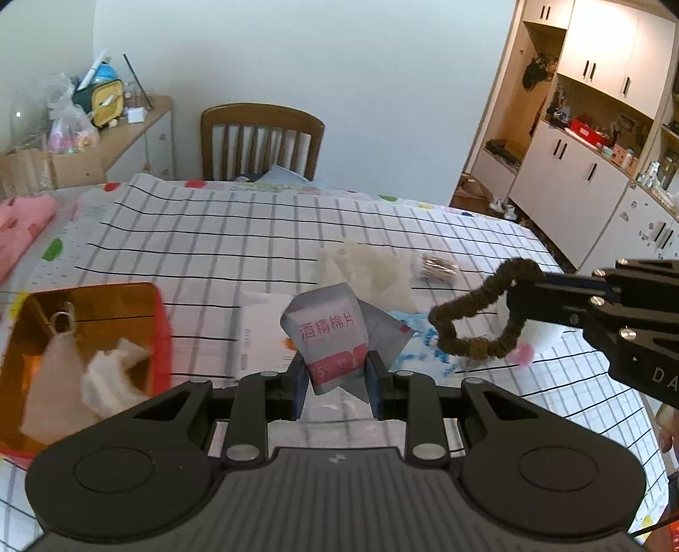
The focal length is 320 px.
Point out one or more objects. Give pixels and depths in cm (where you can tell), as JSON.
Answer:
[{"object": "tissue pack", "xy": [259, 336], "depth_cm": 31.3}, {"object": "cluttered sideboard", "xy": [102, 140], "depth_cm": 61.9}, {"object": "small brown packet", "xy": [439, 268], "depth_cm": 45.5}, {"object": "red box", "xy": [159, 336], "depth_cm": 25.2}, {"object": "blue printed pack", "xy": [418, 336]}, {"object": "cream mesh pouf", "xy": [373, 276]}]

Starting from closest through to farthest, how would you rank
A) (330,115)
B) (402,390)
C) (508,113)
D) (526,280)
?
(402,390)
(526,280)
(330,115)
(508,113)

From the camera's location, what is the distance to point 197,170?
1149mm

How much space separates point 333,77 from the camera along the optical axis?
0.998 metres

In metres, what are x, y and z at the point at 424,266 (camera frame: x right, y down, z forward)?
(0.128, -0.025, 0.452)

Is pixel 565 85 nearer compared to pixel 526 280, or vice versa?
pixel 526 280

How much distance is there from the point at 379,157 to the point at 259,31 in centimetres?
71.6

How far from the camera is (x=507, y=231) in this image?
2.148 ft

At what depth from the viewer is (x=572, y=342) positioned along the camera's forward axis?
420 millimetres

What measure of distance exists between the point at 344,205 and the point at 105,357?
468mm

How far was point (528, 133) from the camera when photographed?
7.673 feet

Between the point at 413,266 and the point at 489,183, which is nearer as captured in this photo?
the point at 413,266

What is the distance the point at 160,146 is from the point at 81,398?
0.949 m

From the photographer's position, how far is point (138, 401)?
207 mm

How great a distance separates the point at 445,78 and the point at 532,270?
127.3cm

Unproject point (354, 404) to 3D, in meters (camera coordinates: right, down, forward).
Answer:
(0.019, 0.121, 0.299)

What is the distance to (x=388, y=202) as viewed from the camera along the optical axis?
2.041ft

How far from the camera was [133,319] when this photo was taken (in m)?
0.305
